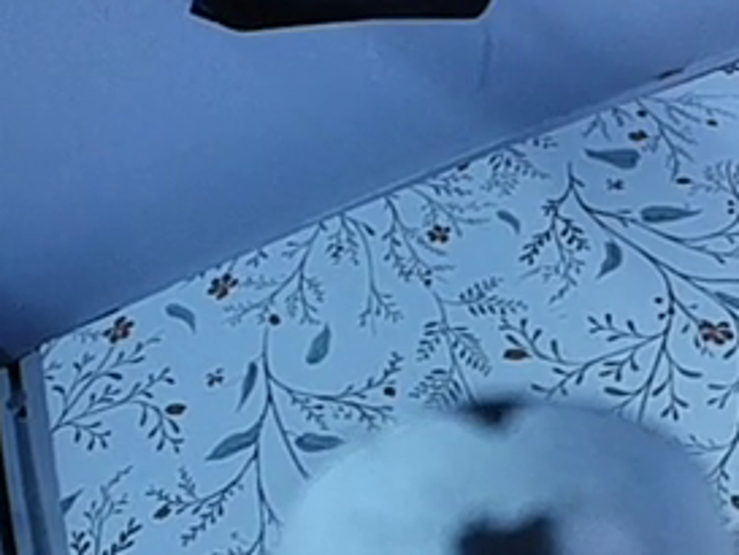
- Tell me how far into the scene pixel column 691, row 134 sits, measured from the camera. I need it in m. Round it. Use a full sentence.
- Measured from the camera, pixel column 691, row 134 is 0.52 metres away.
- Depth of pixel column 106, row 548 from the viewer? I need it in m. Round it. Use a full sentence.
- Pixel column 106, row 548 is at a depth of 0.39 metres.
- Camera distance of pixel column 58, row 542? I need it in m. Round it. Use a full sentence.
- Pixel column 58, row 542 appears at a camera distance of 0.41 metres.
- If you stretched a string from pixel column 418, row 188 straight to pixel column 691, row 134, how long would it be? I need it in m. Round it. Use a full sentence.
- The straight-line distance between pixel column 418, row 188 and pixel column 691, row 134 is 0.16 metres.
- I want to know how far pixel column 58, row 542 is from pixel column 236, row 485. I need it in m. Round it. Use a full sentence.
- distance from pixel column 58, row 542 to pixel column 236, row 485 is roughly 0.10 metres
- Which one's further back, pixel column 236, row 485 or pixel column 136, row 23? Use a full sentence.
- Checking pixel column 236, row 485 against pixel column 136, row 23, the farther from the camera turns out to be pixel column 136, row 23.
